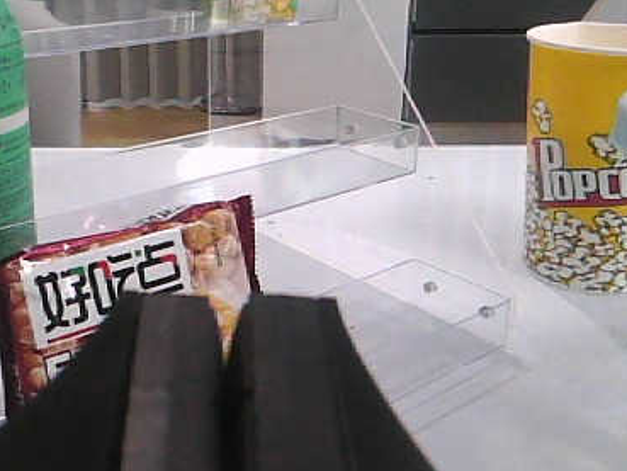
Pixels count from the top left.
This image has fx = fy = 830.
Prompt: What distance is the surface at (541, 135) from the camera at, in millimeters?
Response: Roughly 600 millimeters

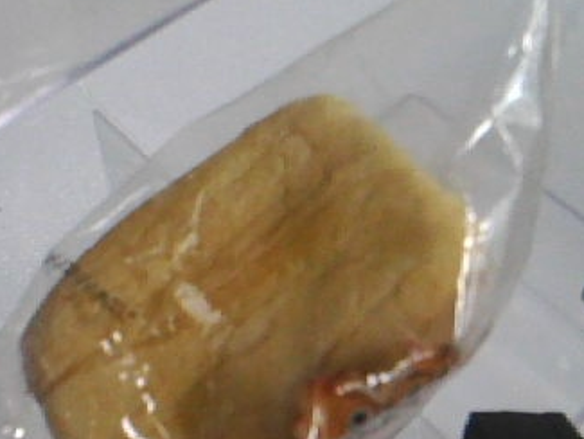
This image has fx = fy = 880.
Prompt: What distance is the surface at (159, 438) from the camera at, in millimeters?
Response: Roughly 124 millimeters

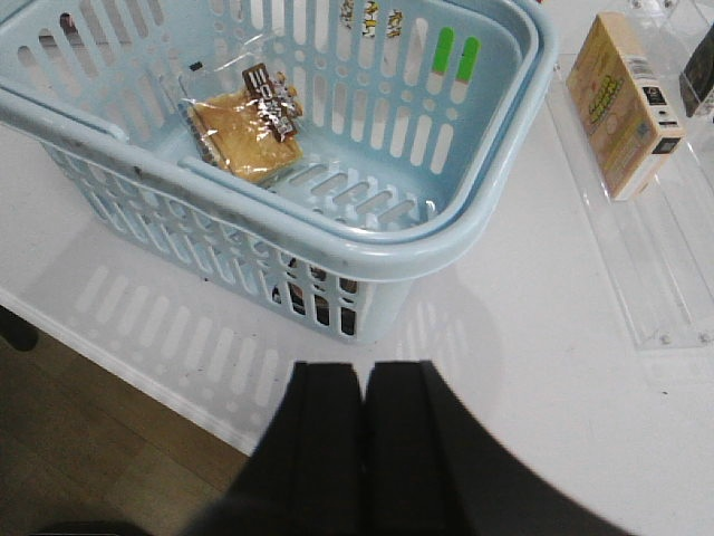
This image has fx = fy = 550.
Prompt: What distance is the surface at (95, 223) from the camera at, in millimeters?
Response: Roughly 461 millimeters

